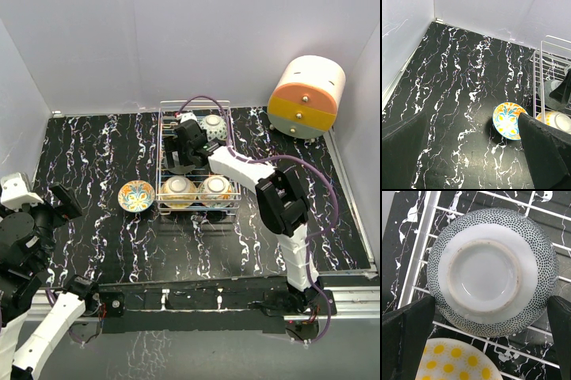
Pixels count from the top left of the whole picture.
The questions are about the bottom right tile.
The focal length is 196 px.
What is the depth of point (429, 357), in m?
0.168
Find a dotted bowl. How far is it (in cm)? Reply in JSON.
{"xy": [491, 272], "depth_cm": 13.1}
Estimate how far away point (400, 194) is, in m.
0.231
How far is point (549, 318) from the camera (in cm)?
14.9
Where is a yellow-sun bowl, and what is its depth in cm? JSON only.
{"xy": [454, 369], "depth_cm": 16.1}
